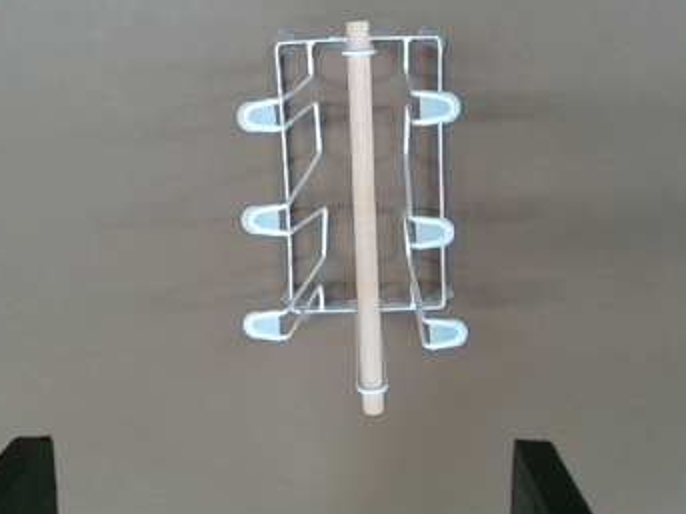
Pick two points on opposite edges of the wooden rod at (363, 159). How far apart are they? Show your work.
True size ≈ 25.0 cm
Edges: (358, 22), (373, 414)
Size in the image = √((373 − 358)² + (414 − 22)²) = 392 px
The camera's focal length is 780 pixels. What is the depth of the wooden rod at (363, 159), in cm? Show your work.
Distance from the camera = focal length × true size / size in the image = 780 × 25.0 / 392 = 49.7 cm
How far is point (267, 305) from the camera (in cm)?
68.0
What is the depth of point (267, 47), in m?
0.63
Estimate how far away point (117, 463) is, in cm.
71.7
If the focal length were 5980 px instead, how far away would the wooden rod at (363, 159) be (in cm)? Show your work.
Distance from the camera = focal length × true size / size in the image = 5980 × 25.0 / 392 = 381.4 cm
